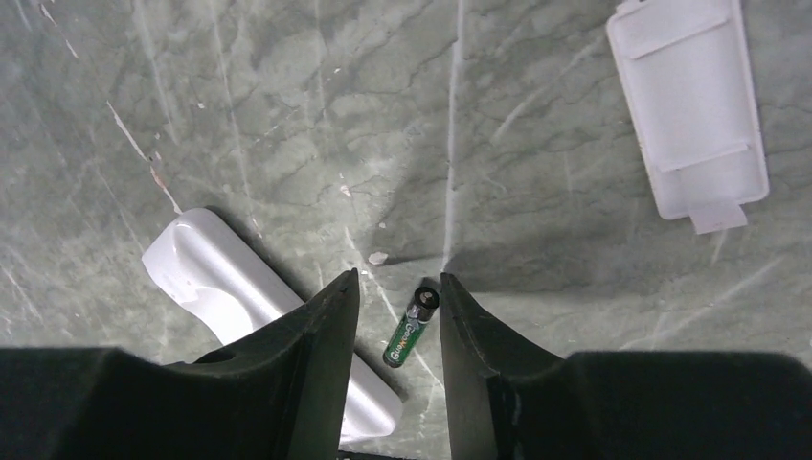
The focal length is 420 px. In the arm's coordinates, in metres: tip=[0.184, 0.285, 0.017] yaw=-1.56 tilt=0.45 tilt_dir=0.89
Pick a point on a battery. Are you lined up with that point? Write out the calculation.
Battery: at (424, 304)
Going straight down, the gripper lands at: (404, 268)
Error right in the picture ~ 0.009 m
Error up in the picture ~ -0.011 m
Picture right, in the arm's axes = (cos(yaw), sin(yaw)) = (cos(-1.56), sin(-1.56)) = (0.011, -1.000)
Picture up, in the arm's axes = (-sin(yaw), cos(yaw)) = (1.000, 0.011)
Move = error right * picture right + error up * picture up = 0.009 * (0.011, -1.000) + (-0.011) * (1.000, 0.011) = (-0.011, -0.009) m
New position = tip + move = (0.184, 0.285) + (-0.011, -0.009) = (0.173, 0.276) m
Distance to move = sqrt((-0.011)**2 + (-0.009)**2) = 0.014 m
Lined up (within 0.02 m)? 0.014 < 0.02, so yes
